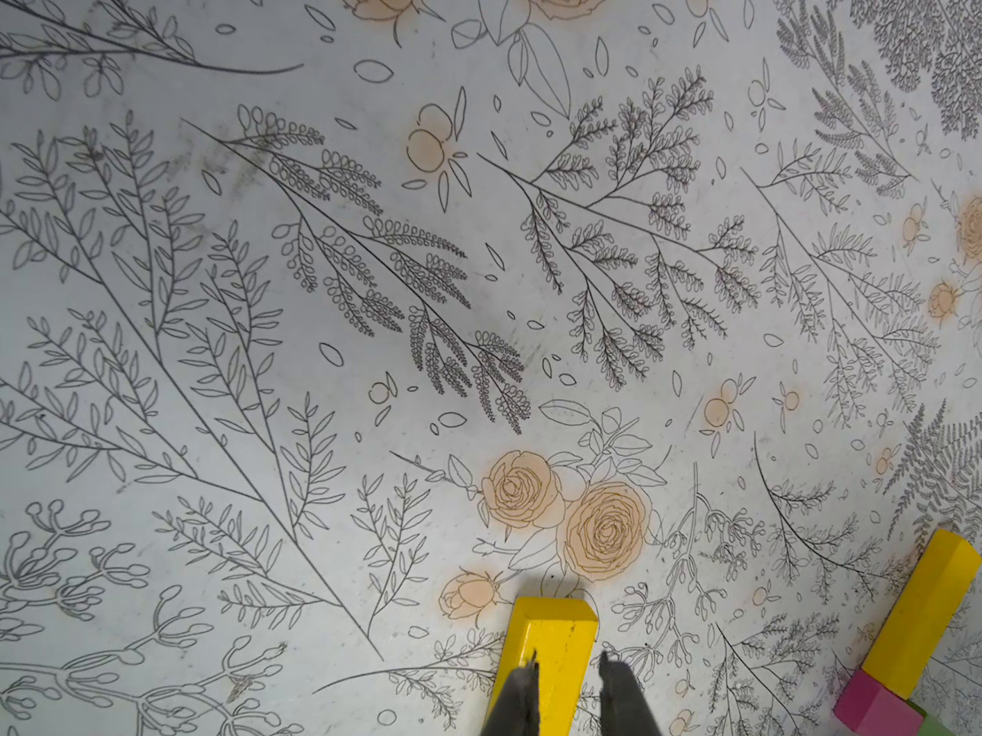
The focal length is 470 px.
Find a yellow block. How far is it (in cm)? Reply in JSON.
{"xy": [903, 648], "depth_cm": 26.5}
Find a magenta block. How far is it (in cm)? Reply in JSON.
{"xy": [870, 709], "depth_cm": 26.3}
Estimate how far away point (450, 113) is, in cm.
13.7
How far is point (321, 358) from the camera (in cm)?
13.6
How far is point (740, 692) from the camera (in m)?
0.237
